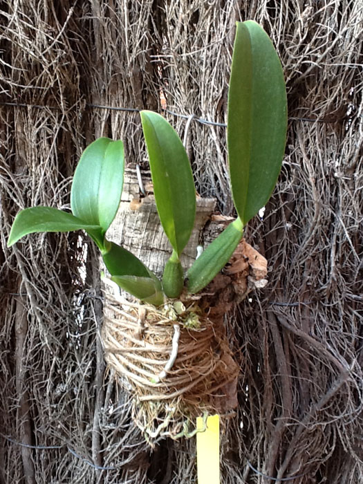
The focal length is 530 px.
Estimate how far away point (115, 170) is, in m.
0.346
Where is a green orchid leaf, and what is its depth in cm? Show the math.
Position in the image: (255, 119)
Endpoints: (244, 225), (255, 23)
Size in the image = √((255 - 244)² + (225 - 23)²) = 202 px
True size ≈ 12.0 cm
Depth = focal length × true size / size in the image = 530 × 12.0 / 202 = 31.5 cm
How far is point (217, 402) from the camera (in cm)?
40.1
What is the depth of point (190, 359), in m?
0.372
